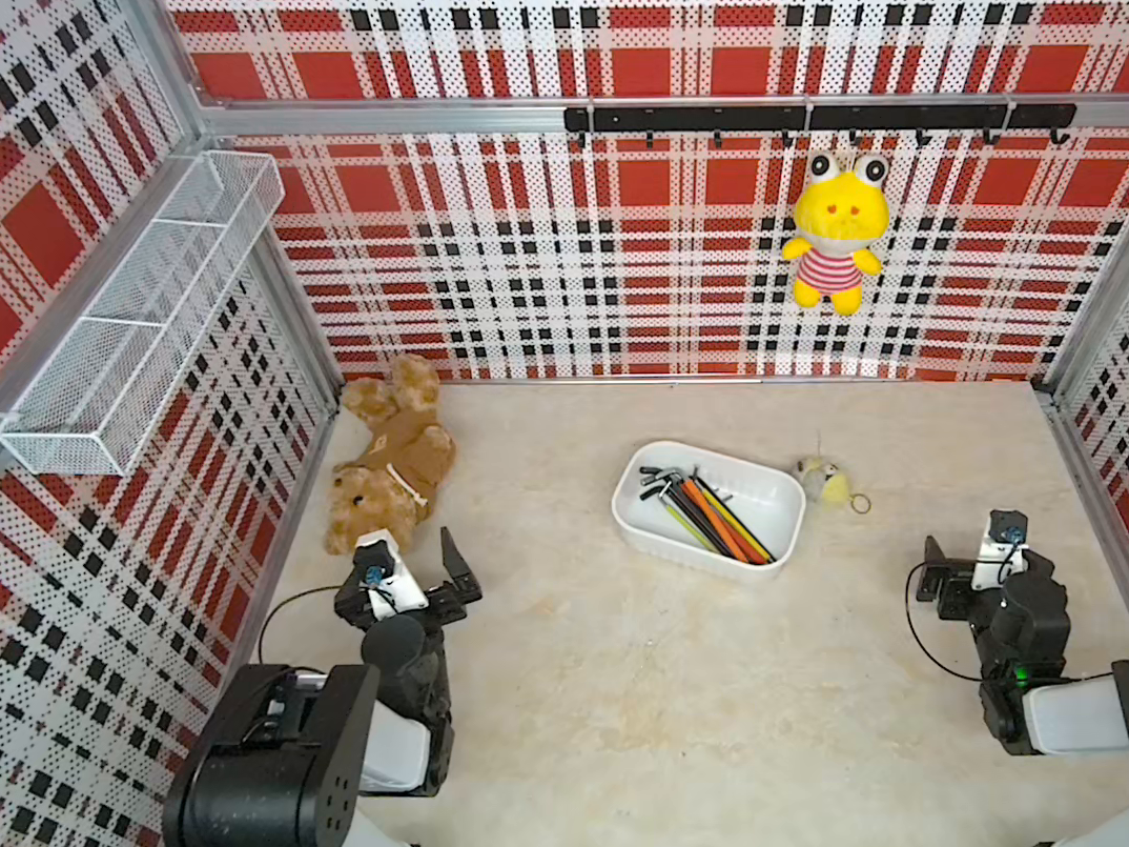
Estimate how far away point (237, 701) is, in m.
0.51
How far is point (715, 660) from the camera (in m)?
0.94
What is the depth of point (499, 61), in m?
0.88
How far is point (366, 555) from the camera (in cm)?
74.7
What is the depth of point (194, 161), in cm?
88.3
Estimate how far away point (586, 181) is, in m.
1.01
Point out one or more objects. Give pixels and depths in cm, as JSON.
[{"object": "yellow frog plush toy", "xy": [840, 209], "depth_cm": 93.0}, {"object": "black hook rail", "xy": [785, 119], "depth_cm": 90.5}, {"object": "white wire mesh basket", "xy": [88, 412], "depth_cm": 69.5}]
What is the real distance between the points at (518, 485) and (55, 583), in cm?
54.1
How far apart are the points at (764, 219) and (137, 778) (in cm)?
100.4
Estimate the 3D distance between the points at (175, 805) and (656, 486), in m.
0.72
